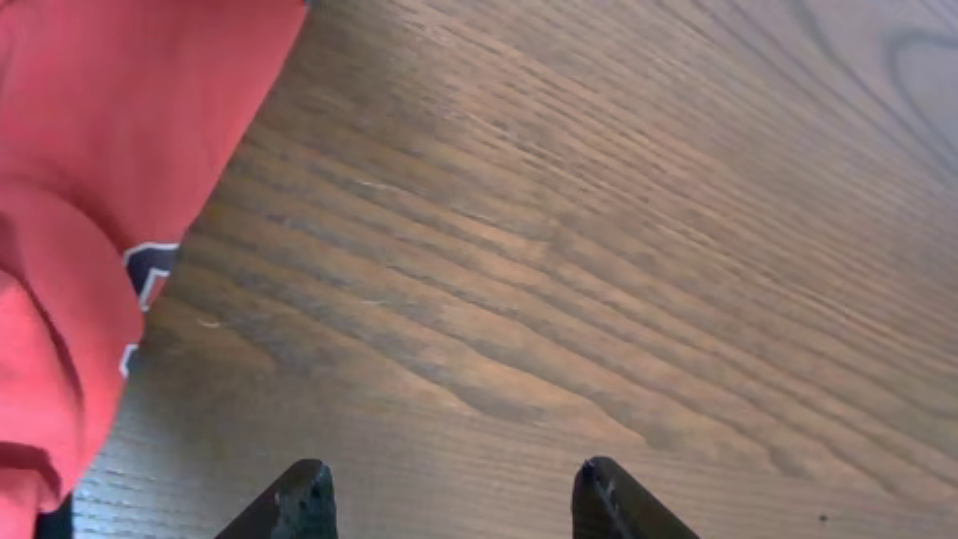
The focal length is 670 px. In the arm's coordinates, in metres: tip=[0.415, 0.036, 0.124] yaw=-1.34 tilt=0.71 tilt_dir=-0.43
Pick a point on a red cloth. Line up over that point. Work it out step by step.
Red cloth: at (44, 48)
Where the gripper would land: (255, 392)
Gap right in the image ≈ -0.061 m
Gap up in the image ≈ 0.093 m
Image right, in the arm's axes = (cos(yaw), sin(yaw)) = (cos(-1.34), sin(-1.34)) = (0.229, -0.973)
Image up, in the arm's axes = (-sin(yaw), cos(yaw)) = (0.973, 0.229)
Move = gap right · image right + gap up · image up = -0.061 · (0.229, -0.973) + 0.093 · (0.973, 0.229) = (0.077, 0.081) m
Target = tip + move = (0.415, 0.036) + (0.077, 0.081) = (0.492, 0.117) m
Distance to move = √(0.077² + 0.081²) = 0.112 m
Already lined up (within 0.02 m)? 0.112 ≥ 0.02, so no
